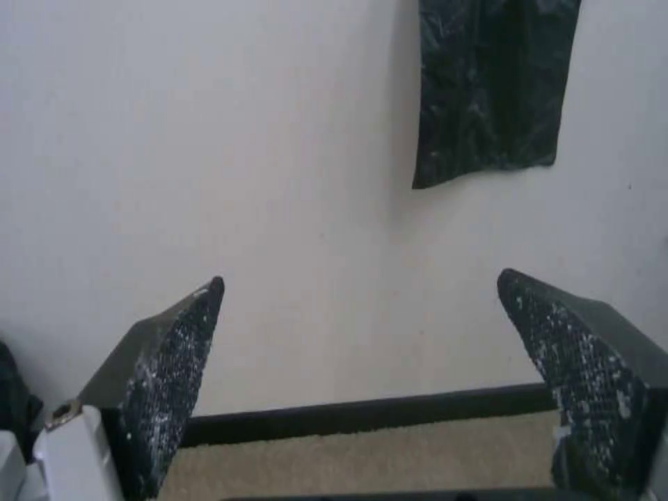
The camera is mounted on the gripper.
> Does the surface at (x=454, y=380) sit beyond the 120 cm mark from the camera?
No.
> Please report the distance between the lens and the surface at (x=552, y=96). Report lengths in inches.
16.9
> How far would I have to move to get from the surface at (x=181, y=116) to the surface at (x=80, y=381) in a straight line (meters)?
0.390
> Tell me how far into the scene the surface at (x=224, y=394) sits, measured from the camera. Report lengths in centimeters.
59.9
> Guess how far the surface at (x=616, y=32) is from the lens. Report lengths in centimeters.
43.3
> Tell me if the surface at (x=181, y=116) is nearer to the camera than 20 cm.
No.
